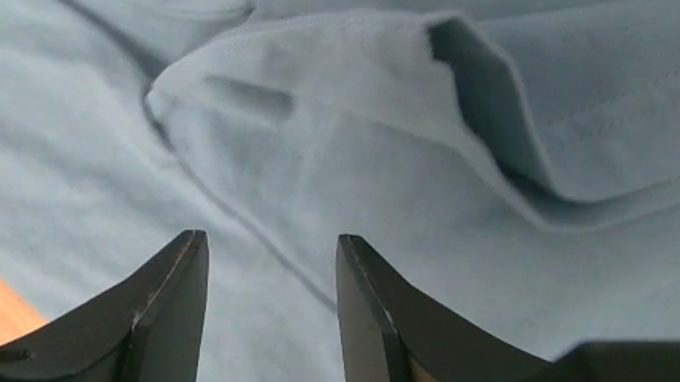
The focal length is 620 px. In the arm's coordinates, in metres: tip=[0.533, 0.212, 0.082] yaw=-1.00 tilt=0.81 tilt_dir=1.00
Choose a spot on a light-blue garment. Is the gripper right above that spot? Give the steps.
Light-blue garment: at (462, 29)
Where the gripper would land: (346, 199)
Offset right in the image ≈ 0.038 m
Offset up in the image ≈ 0.053 m
Image right, in the arm's axes = (cos(yaw), sin(yaw)) = (cos(-1.00), sin(-1.00)) = (0.540, -0.841)
Image up, in the arm's axes = (-sin(yaw), cos(yaw)) = (0.841, 0.540)
Move = offset right × image right + offset up × image up = 0.038 × (0.540, -0.841) + 0.053 × (0.841, 0.540) = (0.065, -0.003) m
New position = tip + move = (0.533, 0.212) + (0.065, -0.003) = (0.598, 0.209) m
Length of the move = √(0.065² + (-0.003)²) = 0.065 m
Lined up (within 0.02 m)? 0.065 ≥ 0.02, so no
